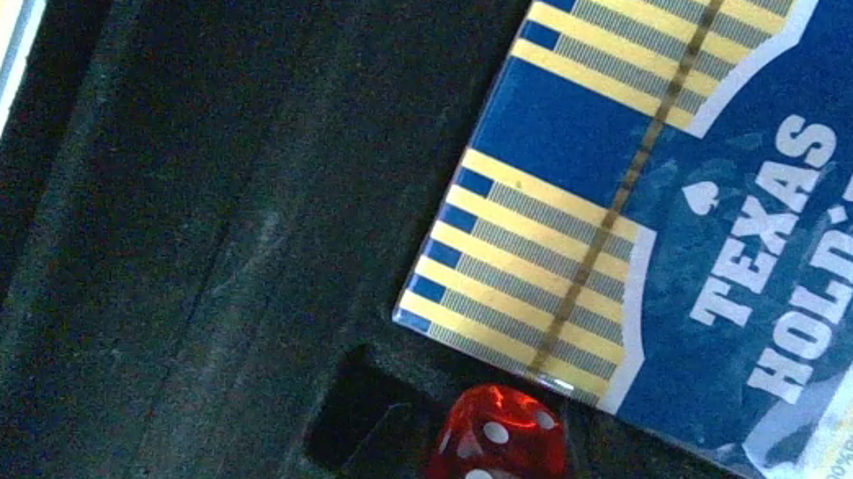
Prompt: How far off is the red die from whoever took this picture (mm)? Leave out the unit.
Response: 80

